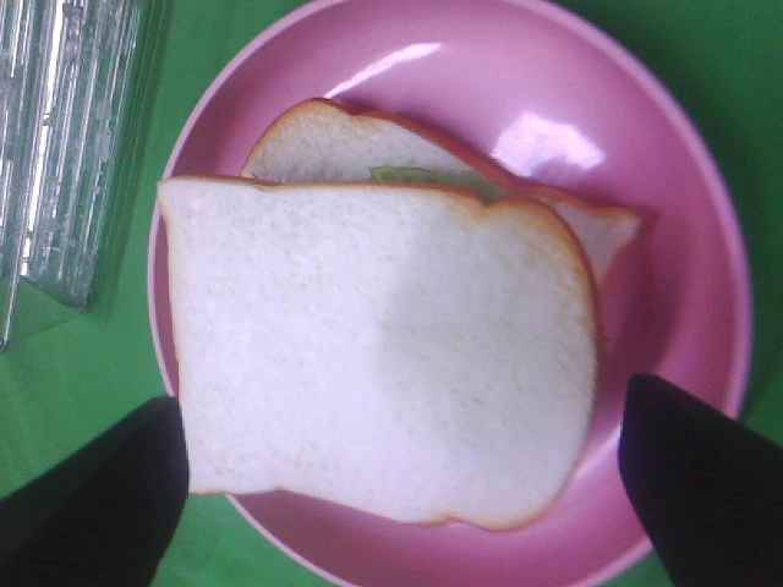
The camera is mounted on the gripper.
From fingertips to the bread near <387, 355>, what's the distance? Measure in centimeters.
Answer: 5.5
